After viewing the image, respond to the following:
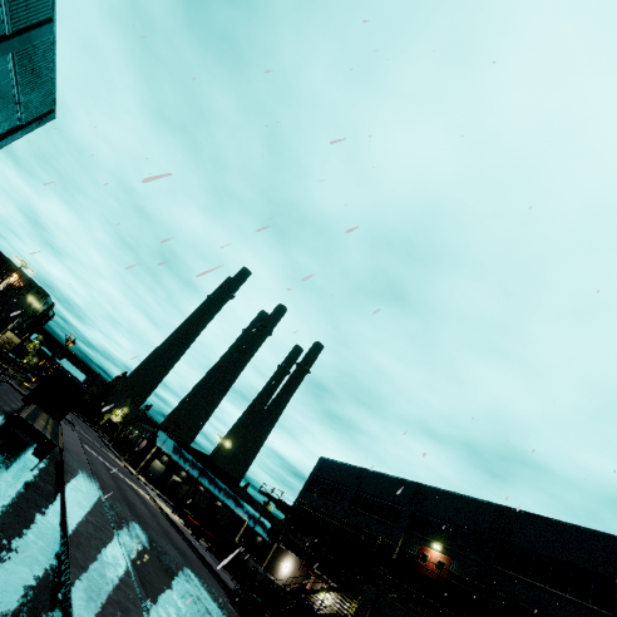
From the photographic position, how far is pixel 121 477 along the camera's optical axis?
149ft

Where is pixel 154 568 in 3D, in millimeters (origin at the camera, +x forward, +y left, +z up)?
(17921, 6669, -10927)

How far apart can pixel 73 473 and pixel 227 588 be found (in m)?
14.1

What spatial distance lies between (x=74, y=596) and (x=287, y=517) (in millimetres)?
43853

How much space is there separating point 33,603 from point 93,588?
1.61 m

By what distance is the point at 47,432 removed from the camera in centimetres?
1610

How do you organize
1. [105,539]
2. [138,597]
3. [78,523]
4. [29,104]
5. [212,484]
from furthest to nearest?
[212,484]
[29,104]
[105,539]
[78,523]
[138,597]

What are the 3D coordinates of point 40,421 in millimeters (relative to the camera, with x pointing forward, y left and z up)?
(17538, 11846, -4852)

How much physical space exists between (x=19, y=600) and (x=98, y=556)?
178 inches

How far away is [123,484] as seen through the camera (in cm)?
4011

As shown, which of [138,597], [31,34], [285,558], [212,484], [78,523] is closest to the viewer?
[138,597]

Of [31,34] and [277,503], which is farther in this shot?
[277,503]

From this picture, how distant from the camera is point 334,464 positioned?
163 ft

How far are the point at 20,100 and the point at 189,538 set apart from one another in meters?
37.7

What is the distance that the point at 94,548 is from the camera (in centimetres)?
1243

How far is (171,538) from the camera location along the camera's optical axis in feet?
102

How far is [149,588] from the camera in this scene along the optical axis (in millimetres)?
14559

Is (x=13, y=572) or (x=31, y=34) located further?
(x=31, y=34)

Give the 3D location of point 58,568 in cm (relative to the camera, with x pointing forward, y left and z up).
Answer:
(1060, 646, -655)

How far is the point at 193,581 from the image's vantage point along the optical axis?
22.4 m

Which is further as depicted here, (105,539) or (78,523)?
(105,539)

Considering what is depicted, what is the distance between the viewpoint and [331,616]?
29.6 m

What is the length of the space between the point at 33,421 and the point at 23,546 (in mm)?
6791
